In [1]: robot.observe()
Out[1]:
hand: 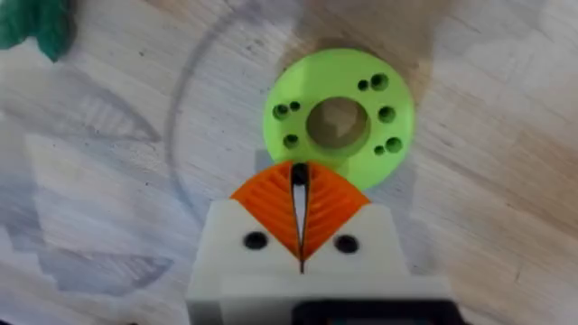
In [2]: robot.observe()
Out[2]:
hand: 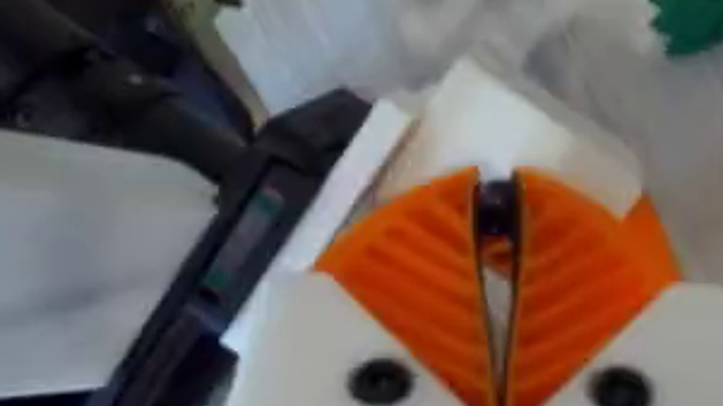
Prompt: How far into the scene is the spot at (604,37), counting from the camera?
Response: 13.8 in

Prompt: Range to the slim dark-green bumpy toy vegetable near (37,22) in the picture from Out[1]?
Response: 7.1 in

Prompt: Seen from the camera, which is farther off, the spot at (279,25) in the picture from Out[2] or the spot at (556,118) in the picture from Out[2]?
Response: the spot at (279,25) in the picture from Out[2]

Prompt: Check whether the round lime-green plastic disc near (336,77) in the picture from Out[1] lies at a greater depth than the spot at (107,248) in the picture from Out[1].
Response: no

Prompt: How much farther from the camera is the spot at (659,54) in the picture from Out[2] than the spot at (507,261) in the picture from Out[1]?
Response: 4.0 in

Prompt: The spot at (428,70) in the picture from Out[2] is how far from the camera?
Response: 15.0 in

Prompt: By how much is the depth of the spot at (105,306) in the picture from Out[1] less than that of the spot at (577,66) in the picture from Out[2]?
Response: 3.1 in

